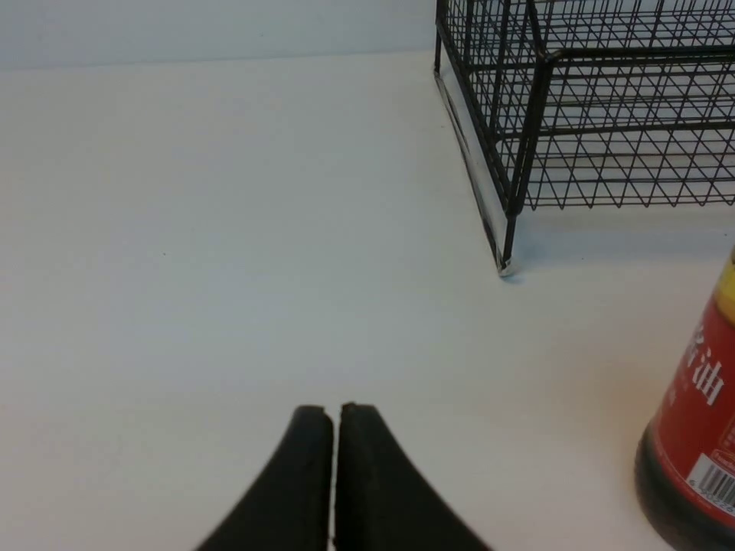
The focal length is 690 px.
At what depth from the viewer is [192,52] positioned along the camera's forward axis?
0.55m

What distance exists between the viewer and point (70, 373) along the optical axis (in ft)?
1.00

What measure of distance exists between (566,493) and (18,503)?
0.21 metres

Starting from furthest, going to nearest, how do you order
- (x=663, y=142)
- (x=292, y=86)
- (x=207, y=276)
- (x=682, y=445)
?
(x=292, y=86) > (x=663, y=142) > (x=207, y=276) > (x=682, y=445)

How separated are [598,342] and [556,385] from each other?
0.118 ft

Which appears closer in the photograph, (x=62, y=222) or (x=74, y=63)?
(x=62, y=222)

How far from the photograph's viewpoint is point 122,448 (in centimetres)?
27.8

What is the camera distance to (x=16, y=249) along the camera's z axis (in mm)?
371

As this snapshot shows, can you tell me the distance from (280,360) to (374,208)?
5.09 inches

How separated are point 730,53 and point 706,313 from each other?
13.1cm

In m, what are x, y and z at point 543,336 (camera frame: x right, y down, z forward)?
(0.083, 0.029, 0.334)

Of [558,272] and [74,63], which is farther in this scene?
[74,63]

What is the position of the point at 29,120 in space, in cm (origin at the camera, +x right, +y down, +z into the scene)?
(-23.9, -11.0, 47.8)

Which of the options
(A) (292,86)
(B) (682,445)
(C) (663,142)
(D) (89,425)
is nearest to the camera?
(B) (682,445)

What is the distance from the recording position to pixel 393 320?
33.9cm

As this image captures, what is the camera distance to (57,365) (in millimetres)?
310

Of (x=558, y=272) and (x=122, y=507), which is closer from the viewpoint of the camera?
(x=122, y=507)

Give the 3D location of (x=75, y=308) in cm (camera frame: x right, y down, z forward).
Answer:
(-14.6, 1.6, 33.9)

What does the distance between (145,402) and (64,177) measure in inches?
7.82

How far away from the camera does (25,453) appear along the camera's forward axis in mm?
274

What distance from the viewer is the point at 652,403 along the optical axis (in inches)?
12.05

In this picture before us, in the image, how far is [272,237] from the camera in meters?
0.39

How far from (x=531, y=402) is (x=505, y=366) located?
0.87 inches
